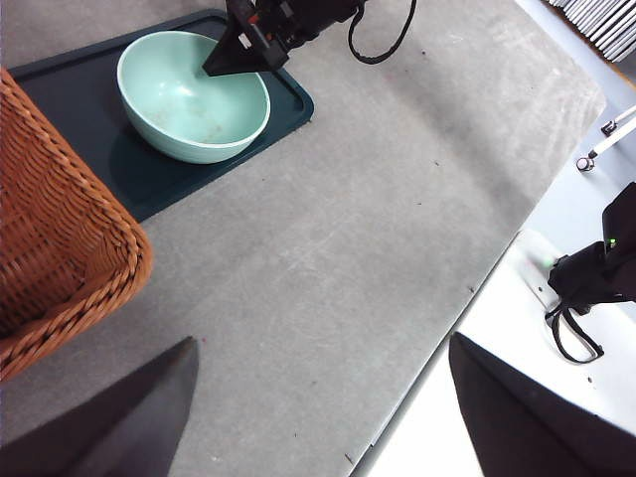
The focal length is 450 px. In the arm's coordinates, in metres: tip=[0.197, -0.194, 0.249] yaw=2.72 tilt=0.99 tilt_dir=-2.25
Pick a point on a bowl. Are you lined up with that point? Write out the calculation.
Bowl: at (200, 118)
Spot straight below the gripper: (206, 461)
Offset right in the image: about -0.049 m
Offset up in the image: about 0.284 m
Image right, in the arm's axes = (cos(yaw), sin(yaw)) = (cos(2.72), sin(2.72)) = (-0.912, 0.409)
Image up, in the arm's axes = (-sin(yaw), cos(yaw)) = (-0.409, -0.912)
Move = offset right * image right + offset up * image up = -0.049 * (-0.912, 0.409) + 0.284 * (-0.409, -0.912) = (-0.071, -0.279) m
Goal = tip + move = (0.197, -0.194) + (-0.071, -0.279) = (0.126, -0.473) m
Length of the move = sqrt((-0.071)^2 + (-0.279)^2) = 0.288 m
Lined up (within 0.02 m)? 0.288 >= 0.02, so no
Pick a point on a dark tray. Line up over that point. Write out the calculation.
Dark tray: at (72, 84)
Spot straight below the gripper: (206, 461)
Offset right in the image: about -0.155 m
Offset up in the image: about 0.280 m
Image right, in the arm's axes = (cos(yaw), sin(yaw)) = (cos(2.72), sin(2.72)) = (-0.912, 0.409)
Image up, in the arm's axes = (-sin(yaw), cos(yaw)) = (-0.409, -0.912)
Move = offset right * image right + offset up * image up = -0.155 * (-0.912, 0.409) + 0.280 * (-0.409, -0.912) = (0.027, -0.319) m
Goal = tip + move = (0.197, -0.194) + (0.027, -0.319) = (0.224, -0.513) m
Length of the move = sqrt(0.027^2 + (-0.319)^2) = 0.320 m
Lined up already (within 0.02 m)? 0.320 >= 0.02, so no
